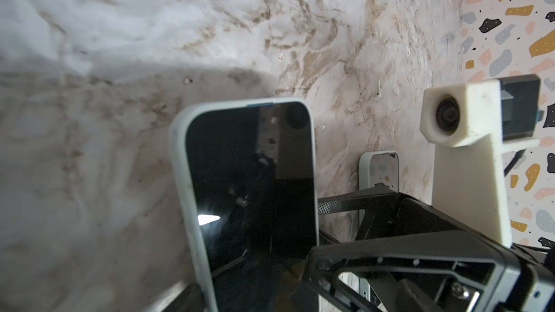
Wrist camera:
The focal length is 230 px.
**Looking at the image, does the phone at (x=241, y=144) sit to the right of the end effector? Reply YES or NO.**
NO

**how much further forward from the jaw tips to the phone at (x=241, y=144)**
about 2.6 centimetres

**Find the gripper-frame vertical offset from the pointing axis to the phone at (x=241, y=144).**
5.2 centimetres up

